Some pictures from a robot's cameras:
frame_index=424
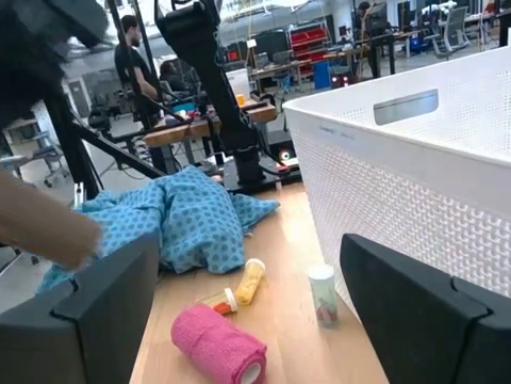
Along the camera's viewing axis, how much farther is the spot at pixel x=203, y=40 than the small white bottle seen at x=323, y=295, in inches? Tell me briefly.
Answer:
Looks like 7.9 in.
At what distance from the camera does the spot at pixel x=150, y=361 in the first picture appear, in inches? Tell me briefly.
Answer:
That's 13.9 in.
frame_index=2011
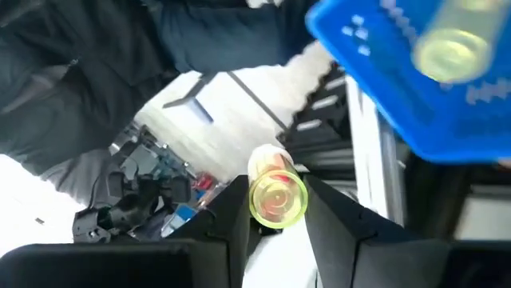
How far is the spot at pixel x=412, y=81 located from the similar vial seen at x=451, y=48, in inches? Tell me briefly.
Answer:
Estimated: 1.3 in.
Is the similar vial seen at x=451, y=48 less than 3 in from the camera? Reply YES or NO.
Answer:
NO
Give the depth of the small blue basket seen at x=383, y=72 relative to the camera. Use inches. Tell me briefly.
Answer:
The depth is 5.5 in.
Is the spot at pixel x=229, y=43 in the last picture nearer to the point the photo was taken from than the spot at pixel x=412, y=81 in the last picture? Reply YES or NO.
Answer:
NO
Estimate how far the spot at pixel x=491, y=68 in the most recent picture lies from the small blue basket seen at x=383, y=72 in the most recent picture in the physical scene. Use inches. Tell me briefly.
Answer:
About 2.5 in, straight-line.
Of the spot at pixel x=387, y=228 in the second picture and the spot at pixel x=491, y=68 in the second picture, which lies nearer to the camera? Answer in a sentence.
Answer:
The spot at pixel x=387, y=228 in the second picture is closer.
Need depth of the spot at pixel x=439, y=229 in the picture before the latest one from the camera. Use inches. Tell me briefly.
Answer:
Around 6.8 in.
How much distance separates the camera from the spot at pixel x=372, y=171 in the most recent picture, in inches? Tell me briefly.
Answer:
Estimated at 6.4 in.
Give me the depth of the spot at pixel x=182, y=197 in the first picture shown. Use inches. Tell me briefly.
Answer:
Somewhere near 20.9 in.
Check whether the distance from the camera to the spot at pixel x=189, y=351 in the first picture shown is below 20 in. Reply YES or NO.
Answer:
YES
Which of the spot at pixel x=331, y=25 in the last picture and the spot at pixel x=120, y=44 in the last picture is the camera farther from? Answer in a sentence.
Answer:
My answer is the spot at pixel x=120, y=44 in the last picture.
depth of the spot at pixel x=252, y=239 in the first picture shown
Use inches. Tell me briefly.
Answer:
Approximately 22.2 in.
